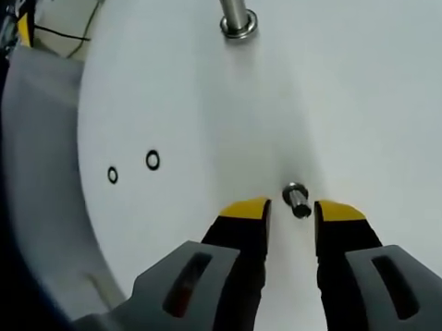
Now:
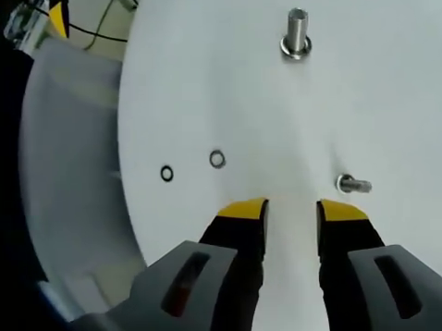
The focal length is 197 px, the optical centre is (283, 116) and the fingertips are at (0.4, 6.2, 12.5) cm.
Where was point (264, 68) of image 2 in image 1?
[215, 55]
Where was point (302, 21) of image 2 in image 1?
out of view
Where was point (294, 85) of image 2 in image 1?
[241, 71]
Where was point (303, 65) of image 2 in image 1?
[252, 47]
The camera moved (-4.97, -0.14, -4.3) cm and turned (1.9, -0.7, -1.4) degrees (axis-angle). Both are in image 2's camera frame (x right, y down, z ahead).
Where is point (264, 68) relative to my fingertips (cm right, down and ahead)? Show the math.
Match in image 1: (215, 55)
Lens distortion: too large to triangulate
Depth ≈ 22.2 cm
Right of the camera = (x − centre x) × depth / focal length = (264 − 283) × 22.2 / 197 = -2.1 cm
Down from the camera = (y − centre y) × depth / focal length = (68 − 116) × 22.2 / 197 = -5.4 cm
From the fingertips = (right, down, depth) − fingertips = (-2.1, -5.4, 22.2) − (0.4, 6.2, 12.5) = (-2.5, -11.6, 9.7) cm
Between the fingers? no
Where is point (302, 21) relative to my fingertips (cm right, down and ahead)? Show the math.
Match in image 1: out of view, so can't triangulate
Depth ≈ 16.5 cm
Right of the camera ≈ 1.8 cm
Down from the camera ≈ -8.7 cm
From the fingertips = (right, down, depth) − fingertips = (1.8, -8.7, 16.5) − (0.4, 6.2, 12.5) = (1.4, -14.9, 4.0) cm
Between the fingers? no
